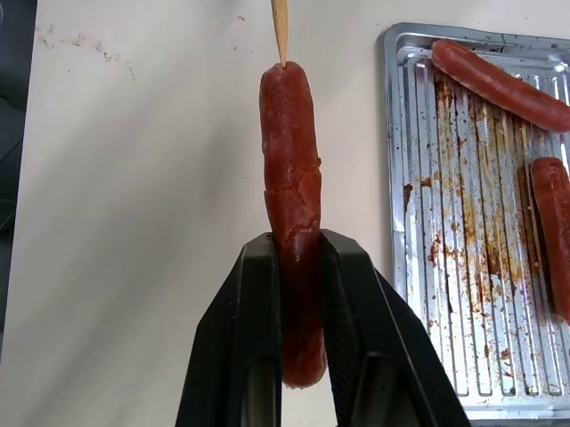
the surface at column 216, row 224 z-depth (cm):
18
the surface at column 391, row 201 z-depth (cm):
19
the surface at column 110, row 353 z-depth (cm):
16
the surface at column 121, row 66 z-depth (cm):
18
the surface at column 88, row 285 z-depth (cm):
16
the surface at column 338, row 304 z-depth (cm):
7
